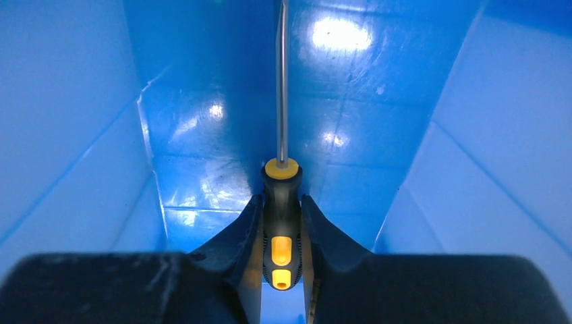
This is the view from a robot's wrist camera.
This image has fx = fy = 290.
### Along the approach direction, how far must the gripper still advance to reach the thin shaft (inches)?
0.9 inches

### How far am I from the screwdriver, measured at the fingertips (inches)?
1.0 inches

